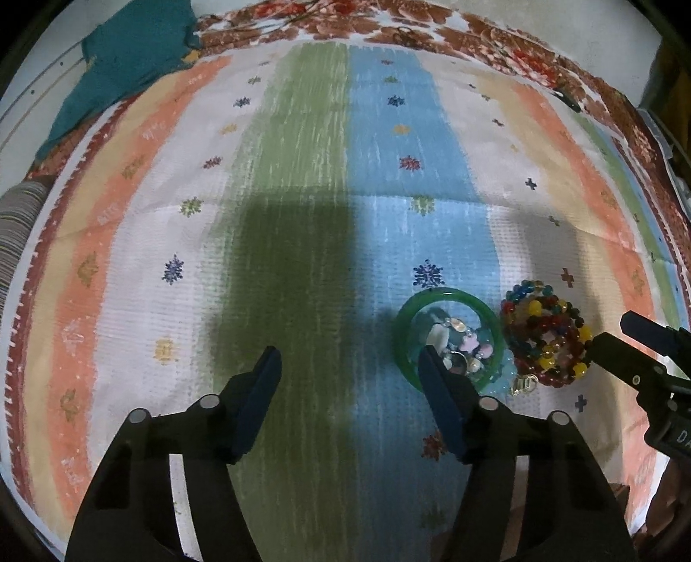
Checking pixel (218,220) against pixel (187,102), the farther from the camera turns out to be pixel (187,102).
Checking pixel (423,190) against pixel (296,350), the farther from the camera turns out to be pixel (423,190).
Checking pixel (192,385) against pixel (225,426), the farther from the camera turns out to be pixel (192,385).
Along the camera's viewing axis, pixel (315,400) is one hundred forty-six millimetres out.
